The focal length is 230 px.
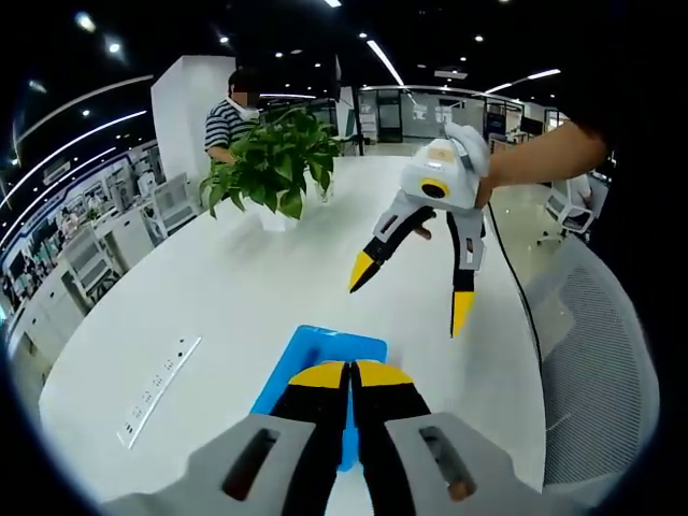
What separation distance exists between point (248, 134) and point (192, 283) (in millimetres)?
422

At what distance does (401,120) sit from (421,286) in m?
6.330

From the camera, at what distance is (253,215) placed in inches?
31.13

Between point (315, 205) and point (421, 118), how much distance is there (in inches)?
234.53

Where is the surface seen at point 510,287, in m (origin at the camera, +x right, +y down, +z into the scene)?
(0.327, 0.058, 0.376)

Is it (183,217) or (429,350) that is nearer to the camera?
(429,350)

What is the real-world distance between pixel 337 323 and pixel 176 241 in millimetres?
760

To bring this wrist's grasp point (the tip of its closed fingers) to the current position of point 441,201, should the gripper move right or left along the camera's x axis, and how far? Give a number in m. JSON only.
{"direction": "right", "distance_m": 0.086}

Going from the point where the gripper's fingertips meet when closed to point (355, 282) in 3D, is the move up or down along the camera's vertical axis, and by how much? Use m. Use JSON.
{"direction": "up", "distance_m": 0.032}

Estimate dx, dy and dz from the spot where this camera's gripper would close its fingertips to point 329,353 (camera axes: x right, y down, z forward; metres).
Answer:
(-0.032, 0.077, 0.193)

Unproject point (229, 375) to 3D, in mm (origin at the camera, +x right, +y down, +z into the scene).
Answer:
(-183, 178, 280)

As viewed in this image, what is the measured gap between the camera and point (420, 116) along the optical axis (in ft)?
16.574

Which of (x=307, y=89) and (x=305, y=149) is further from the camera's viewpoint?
(x=307, y=89)

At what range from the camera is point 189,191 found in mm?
2003

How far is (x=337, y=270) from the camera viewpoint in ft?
1.570

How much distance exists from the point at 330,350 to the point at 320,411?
256 millimetres

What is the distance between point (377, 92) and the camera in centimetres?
494.8

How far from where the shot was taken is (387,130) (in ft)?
18.135

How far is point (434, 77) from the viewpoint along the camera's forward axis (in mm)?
4206

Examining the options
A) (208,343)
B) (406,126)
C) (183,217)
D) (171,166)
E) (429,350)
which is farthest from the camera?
(406,126)

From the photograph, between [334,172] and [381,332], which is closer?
[381,332]

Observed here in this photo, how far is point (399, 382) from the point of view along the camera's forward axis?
0.266ft

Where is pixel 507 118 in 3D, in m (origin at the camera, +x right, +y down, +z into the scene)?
(4.265, -3.772, 4.109)

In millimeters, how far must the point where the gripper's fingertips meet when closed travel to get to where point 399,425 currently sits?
65

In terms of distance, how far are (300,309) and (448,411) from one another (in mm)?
293

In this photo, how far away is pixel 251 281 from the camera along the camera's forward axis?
0.469 meters

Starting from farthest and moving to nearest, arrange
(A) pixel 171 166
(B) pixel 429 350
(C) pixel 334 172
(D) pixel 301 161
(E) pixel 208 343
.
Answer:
(A) pixel 171 166
(C) pixel 334 172
(D) pixel 301 161
(E) pixel 208 343
(B) pixel 429 350
